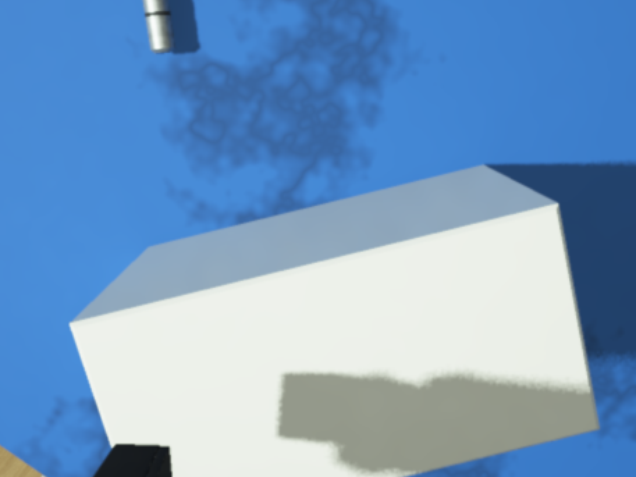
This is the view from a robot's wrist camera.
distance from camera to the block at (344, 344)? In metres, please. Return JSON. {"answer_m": 0.136}
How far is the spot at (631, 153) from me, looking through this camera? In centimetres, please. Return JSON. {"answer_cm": 19.1}
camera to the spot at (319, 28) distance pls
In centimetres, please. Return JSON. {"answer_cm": 18.4}
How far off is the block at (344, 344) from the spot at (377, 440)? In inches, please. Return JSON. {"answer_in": 0.8}
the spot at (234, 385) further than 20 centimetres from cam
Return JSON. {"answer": false}
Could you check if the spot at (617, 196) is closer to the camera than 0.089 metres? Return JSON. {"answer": false}
